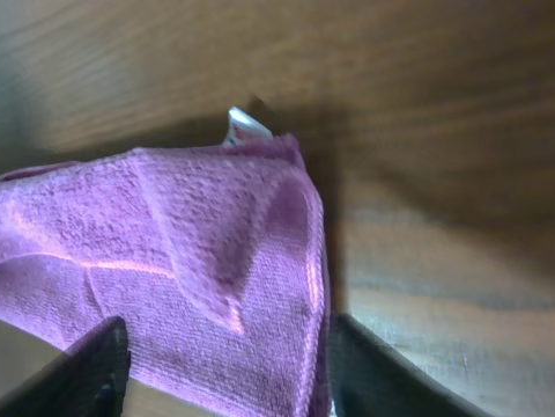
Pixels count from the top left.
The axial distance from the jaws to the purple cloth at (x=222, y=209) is 1.6 inches.
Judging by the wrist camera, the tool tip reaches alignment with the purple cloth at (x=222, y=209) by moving up.
